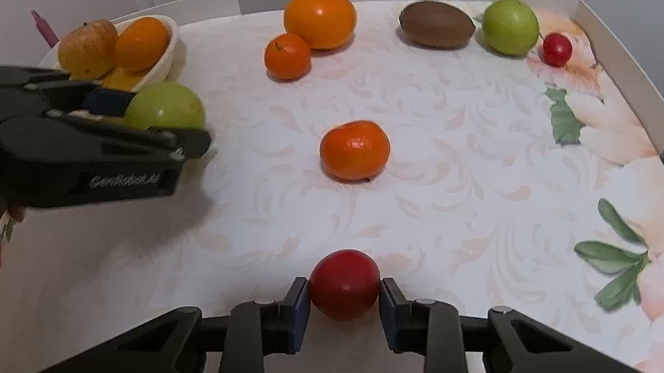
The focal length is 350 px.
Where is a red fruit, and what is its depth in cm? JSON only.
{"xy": [343, 288], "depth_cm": 13.3}
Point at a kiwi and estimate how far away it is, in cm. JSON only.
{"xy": [430, 24], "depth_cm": 25.8}
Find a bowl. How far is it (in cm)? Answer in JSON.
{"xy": [159, 71], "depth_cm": 24.9}
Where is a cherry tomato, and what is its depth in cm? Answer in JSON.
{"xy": [556, 47], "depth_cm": 25.2}
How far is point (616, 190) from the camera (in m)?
0.190
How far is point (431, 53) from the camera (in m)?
0.274
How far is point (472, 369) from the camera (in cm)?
14.0
